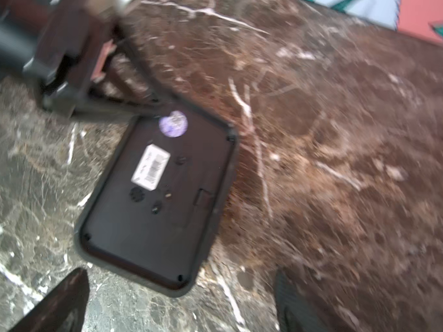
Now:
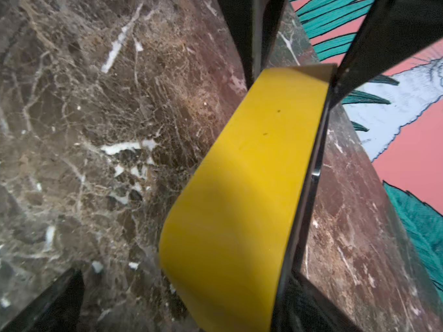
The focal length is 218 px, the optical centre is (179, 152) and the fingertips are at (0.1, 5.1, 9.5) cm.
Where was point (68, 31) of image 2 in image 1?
[49, 156]
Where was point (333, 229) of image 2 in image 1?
[307, 148]
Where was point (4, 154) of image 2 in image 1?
[40, 232]
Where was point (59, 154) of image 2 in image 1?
[60, 219]
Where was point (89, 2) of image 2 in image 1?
[53, 132]
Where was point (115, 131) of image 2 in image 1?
[82, 191]
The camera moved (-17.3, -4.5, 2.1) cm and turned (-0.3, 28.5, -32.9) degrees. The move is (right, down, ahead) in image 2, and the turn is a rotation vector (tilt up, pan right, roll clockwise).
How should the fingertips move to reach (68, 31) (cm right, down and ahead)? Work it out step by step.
Same point in image 1: (49, 156)
Lens distortion: small
With the camera's turn undone = (49, 156) rotated by (0.3, -28.5, 32.9) degrees = (-140, -3)
Parallax in x = -140 - 68 = -208 px
Pixels from centre = -140 - 179 = -319 px
Depth = (focal length · move right - pixels from centre · move ahead) / parallax = (218 · (-17.3) - (-319) · 2.1) / (-208) = (-3771.4 - (-669.9)) / (-208) = -3101.5 / (-208) = 14.9 cm
Right of the camera ≈ -7.6 cm
Down from the camera ≈ -7.8 cm
From the fingertips = (right, down, depth) - fingertips = (-7.6, -7.8, 14.9) - (0.1, 5.1, 9.5) = (-7.7, -12.9, 5.4) cm
Between the fingers? no
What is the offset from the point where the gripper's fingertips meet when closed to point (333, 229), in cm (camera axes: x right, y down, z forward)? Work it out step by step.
Same point in image 1: (307, 148)
Lens distortion: small
With the camera's turn undone = (307, 148) rotated by (0.3, -28.5, 32.9) degrees = (176, 180)
Parallax in x = 176 - 333 = -157 px
Pixels from centre = 176 - 179 = -3 px
Depth = (focal length · move right - pixels from centre · move ahead) / parallax = (218 · (-17.3) - (-3) · 2.1) / (-157) = (-3771.4 - (-6.3)) / (-157) = -3765.1 / (-157) = 24.0 cm
Right of the camera ≈ 17.1 cm
Down from the camera ≈ 7.8 cm
From the fingertips = (right, down, depth) - fingertips = (17.1, 7.8, 24.0) - (0.1, 5.1, 9.5) = (17.0, 2.7, 14.5) cm
Between the fingers? no
